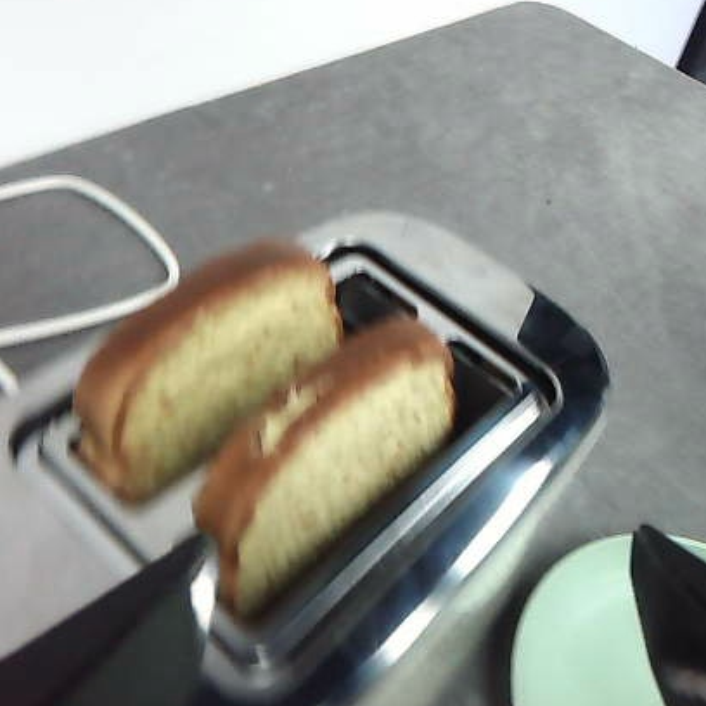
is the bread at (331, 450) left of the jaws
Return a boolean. True
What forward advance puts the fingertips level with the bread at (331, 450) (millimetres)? The bread at (331, 450): 107 mm.
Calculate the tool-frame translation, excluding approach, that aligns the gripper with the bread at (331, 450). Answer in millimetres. Go 30 mm to the left and 37 mm down.
